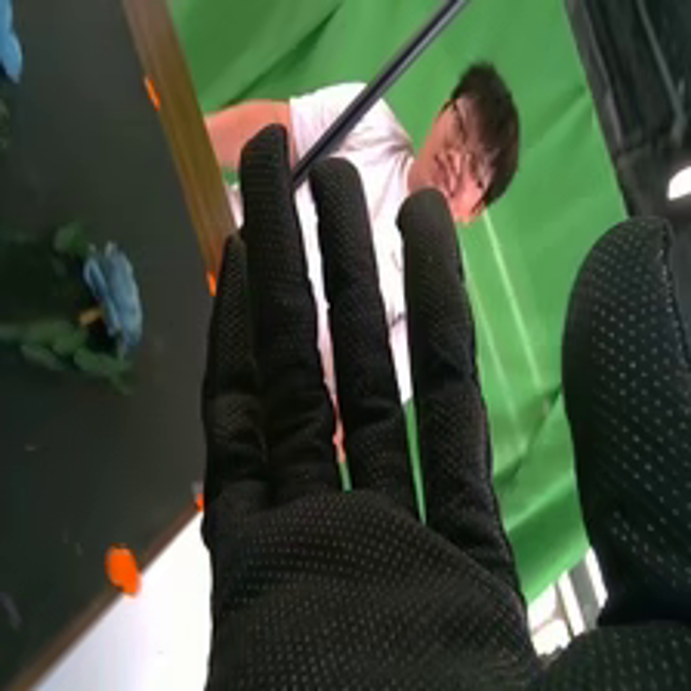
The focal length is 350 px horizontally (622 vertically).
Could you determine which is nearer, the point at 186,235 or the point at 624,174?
the point at 186,235

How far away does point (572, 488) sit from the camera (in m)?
1.418

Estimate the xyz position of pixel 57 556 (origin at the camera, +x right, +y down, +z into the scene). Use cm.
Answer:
(-15.3, 6.3, 18.1)

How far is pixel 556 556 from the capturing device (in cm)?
143.8

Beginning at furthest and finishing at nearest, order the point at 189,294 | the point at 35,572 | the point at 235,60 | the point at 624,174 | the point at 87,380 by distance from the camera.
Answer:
the point at 624,174
the point at 235,60
the point at 189,294
the point at 87,380
the point at 35,572

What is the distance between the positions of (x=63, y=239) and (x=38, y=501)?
10.7 centimetres

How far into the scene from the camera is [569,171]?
54.73 inches

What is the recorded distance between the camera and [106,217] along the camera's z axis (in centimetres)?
28.3

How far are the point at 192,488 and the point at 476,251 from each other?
134.9cm

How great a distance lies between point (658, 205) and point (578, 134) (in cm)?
155.7

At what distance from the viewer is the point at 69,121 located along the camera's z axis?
275 millimetres

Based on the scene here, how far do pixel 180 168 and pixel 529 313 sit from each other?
1392 mm

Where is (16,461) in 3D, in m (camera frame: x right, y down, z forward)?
(-0.169, 0.034, 0.176)

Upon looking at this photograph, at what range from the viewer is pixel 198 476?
30.1cm

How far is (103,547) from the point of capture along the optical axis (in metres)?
0.205

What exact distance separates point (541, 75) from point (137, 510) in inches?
63.07

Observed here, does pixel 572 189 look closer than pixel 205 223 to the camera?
No

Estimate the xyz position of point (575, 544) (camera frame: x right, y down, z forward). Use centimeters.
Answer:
(93.2, 46.7, 142.2)

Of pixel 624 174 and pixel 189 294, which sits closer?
pixel 189 294

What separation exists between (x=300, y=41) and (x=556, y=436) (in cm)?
136.4

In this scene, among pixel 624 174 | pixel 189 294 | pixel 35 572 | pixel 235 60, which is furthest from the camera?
pixel 624 174

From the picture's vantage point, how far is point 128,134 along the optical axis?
0.345 m

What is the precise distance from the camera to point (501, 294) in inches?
56.76
